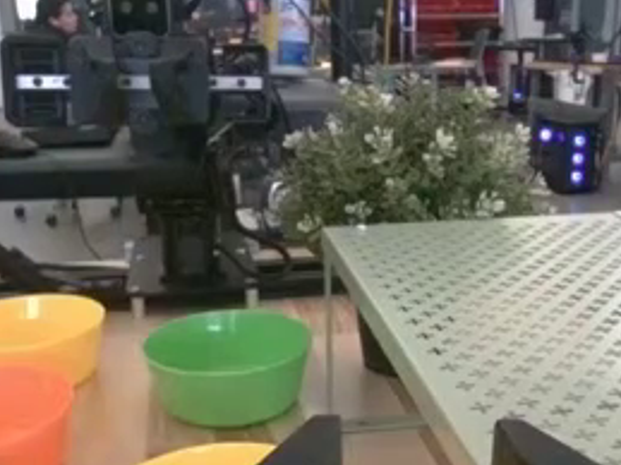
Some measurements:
pixel (339, 171) camera distance (mm) = 524
farther object (pixel (598, 420) | pixel (264, 322)) = pixel (264, 322)
measured depth of pixel (408, 15) (mm) = 4245
camera-to-pixel (159, 399) distance (mm) = 535
